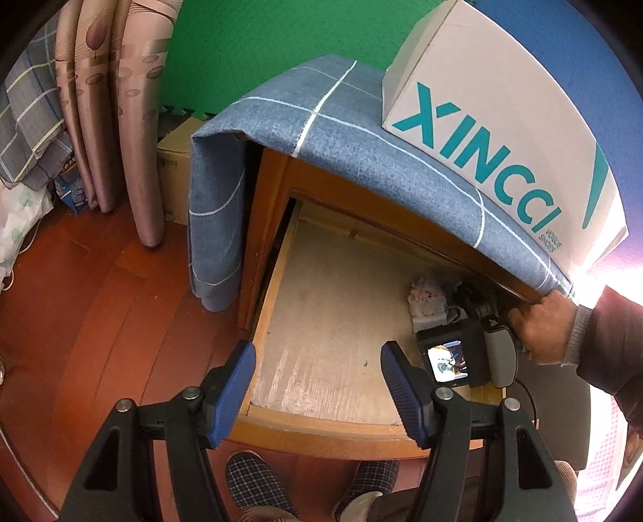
camera range to the spot at pixel column 134, row 396 ... 35 cm.
depth of the spot at pixel column 513, row 178 ... 12 cm.
camera range to the spot at pixel column 288, row 121 ... 10 cm.
foreground pick, the spot at pixel column 316, row 190 vs the spot at pixel column 306, row 467 ... The spot at pixel column 316, row 190.
depth offset the spot at pixel column 371, row 230 relative to the spot at pixel column 360, row 390 ... 9 cm.
